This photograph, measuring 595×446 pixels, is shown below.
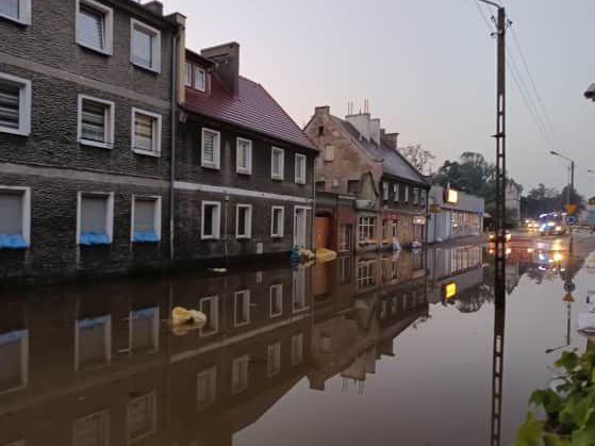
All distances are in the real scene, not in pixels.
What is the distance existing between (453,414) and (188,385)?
297 cm

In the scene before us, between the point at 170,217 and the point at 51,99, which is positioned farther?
the point at 170,217

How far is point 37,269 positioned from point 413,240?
3216 centimetres

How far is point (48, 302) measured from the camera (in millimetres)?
10401

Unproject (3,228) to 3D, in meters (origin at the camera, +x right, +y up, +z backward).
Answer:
(-7.86, -0.14, -12.35)

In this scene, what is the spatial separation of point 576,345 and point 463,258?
21048 mm

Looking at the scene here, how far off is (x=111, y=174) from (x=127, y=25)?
5205 millimetres

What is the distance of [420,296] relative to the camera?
43.8 ft

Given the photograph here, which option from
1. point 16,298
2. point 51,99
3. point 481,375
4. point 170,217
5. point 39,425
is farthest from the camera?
point 170,217

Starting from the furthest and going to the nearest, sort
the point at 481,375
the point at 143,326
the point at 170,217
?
the point at 170,217
the point at 143,326
the point at 481,375

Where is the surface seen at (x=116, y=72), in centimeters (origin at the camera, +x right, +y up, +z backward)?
(-600, 498, -1543)

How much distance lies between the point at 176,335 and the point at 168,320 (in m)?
1.18

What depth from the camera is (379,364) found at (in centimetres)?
676

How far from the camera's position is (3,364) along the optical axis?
5918 mm

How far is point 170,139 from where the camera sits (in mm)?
17226

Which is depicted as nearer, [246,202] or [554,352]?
[554,352]

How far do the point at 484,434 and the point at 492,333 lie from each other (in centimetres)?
452

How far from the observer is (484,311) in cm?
1095

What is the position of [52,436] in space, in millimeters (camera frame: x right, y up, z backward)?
(-2137, -1868, -4018)

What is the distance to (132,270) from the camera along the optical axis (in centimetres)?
1545

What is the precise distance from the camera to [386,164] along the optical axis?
36.7 m

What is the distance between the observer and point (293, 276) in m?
16.9

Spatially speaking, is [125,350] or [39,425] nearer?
[39,425]
